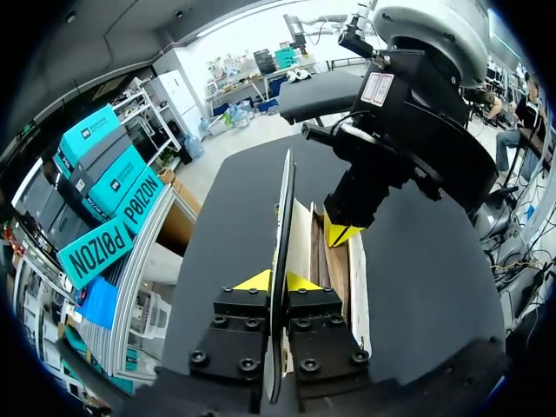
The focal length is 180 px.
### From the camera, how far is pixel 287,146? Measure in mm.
644 millimetres

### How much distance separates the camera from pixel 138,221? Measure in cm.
66.5 centimetres

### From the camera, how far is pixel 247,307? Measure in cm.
7.4 centimetres

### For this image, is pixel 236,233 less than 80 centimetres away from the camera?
yep

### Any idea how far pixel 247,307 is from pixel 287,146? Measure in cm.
63.1 centimetres

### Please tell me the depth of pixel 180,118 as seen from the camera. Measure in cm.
295.5 centimetres

